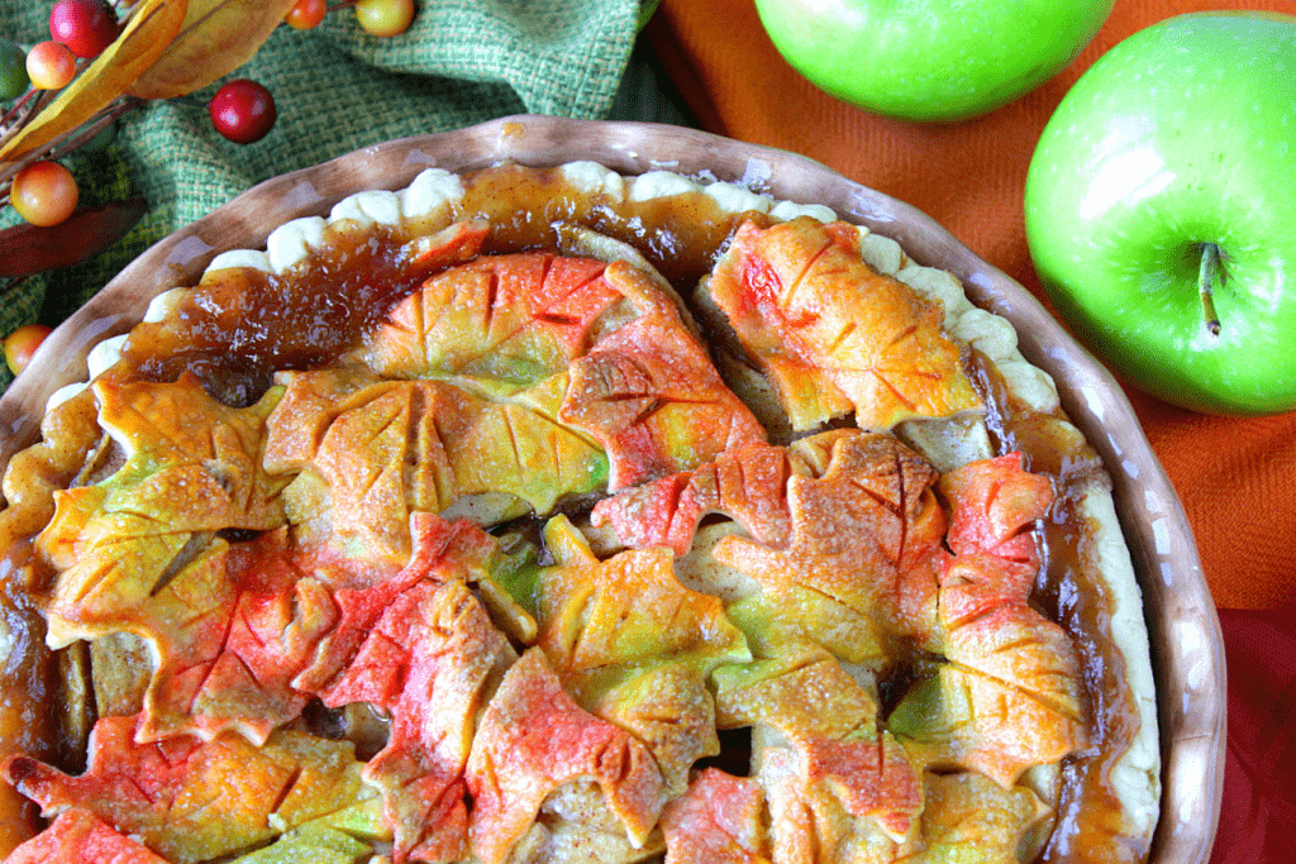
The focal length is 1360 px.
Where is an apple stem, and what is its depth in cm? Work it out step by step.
Location: (1209, 285)
Edges: (1208, 244), (1210, 334)
Size in pixels = sqrt((1210 - 1208)**2 + (334 - 244)**2) = 90 px
True size ~ 1.8 cm
Depth = focal length * true size / size in pixels = 1360 * 1.8 / 90 = 27.2 cm
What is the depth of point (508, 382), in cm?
25.3
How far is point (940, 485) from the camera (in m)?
0.250
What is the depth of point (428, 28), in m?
0.323
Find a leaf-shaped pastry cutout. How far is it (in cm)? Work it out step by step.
Location: (419, 452)
Edges: (266, 452), (605, 457)
Size in pixels = sqrt((605 - 266)**2 + (457 - 452)**2) = 339 px
True size ~ 6.1 cm
Depth = focal length * true size / size in pixels = 1360 * 6.1 / 339 = 24.5 cm
